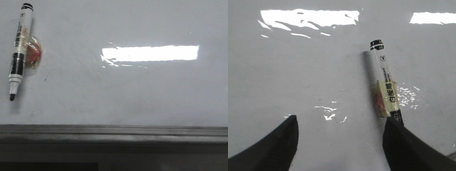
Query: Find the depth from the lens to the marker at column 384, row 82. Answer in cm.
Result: 19.7 cm.
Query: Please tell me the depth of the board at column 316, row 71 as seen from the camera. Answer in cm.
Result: 19.9 cm.
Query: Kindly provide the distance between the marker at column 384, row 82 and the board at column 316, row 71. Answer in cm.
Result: 7.8 cm.
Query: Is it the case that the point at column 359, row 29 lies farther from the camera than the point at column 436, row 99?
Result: No.
